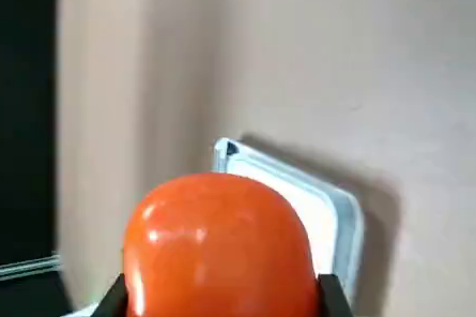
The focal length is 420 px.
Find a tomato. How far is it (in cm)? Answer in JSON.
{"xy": [220, 273], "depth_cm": 11.8}
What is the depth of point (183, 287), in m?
0.117
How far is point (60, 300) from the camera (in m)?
1.367
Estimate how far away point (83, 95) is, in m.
1.062
